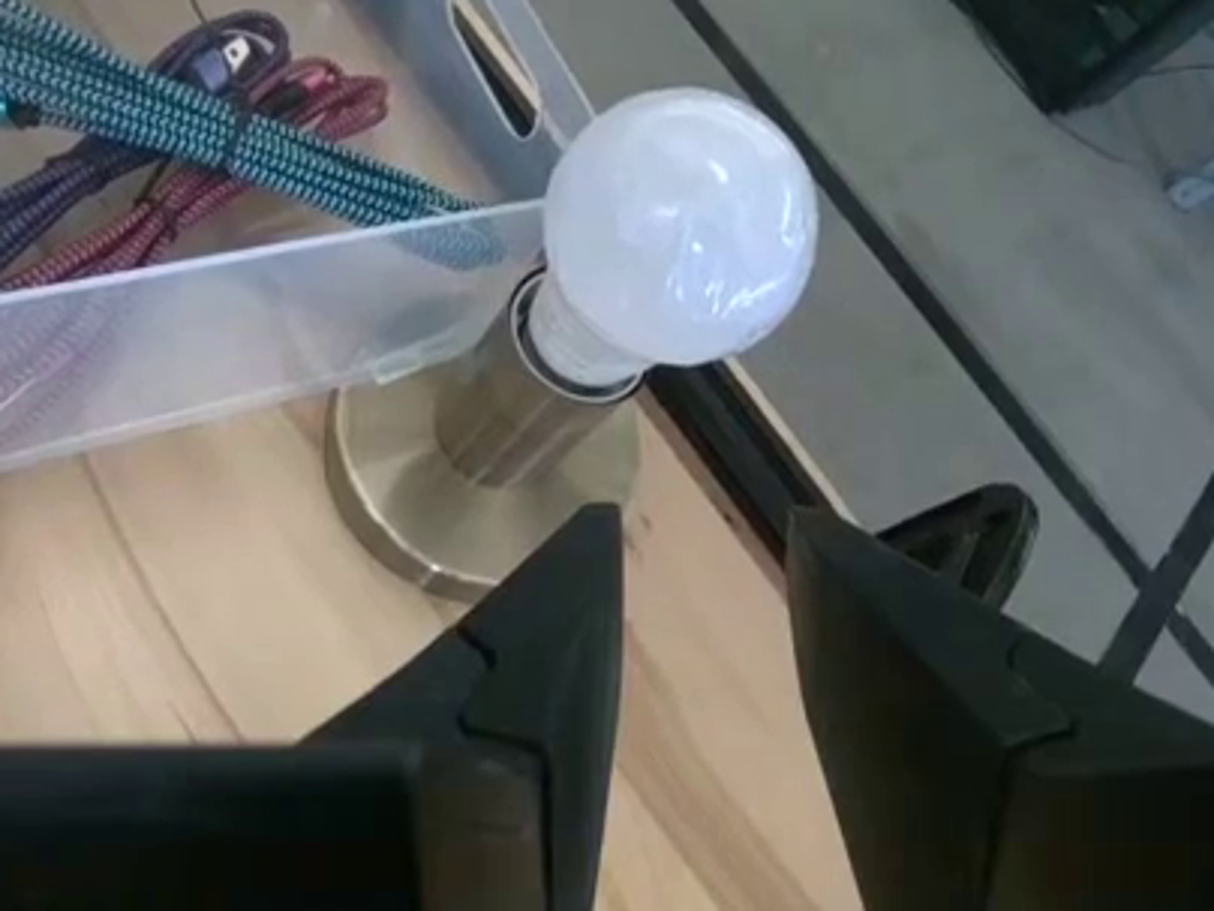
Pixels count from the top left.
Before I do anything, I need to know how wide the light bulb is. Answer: around 0.06 m
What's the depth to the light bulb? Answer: around 0.19 m
